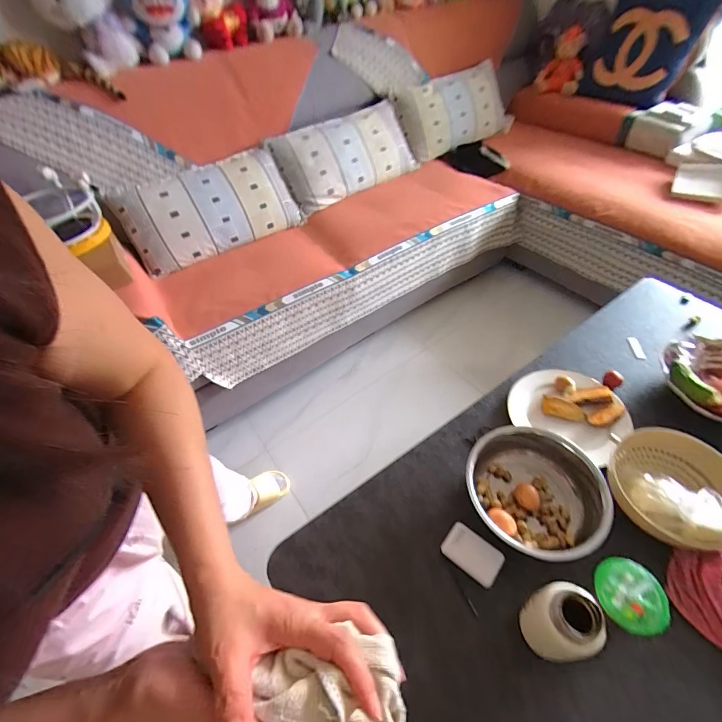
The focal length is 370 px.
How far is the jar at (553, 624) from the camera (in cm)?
53.3
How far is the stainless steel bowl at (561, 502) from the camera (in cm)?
69.2
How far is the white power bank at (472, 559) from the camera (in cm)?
66.5
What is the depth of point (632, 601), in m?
0.54
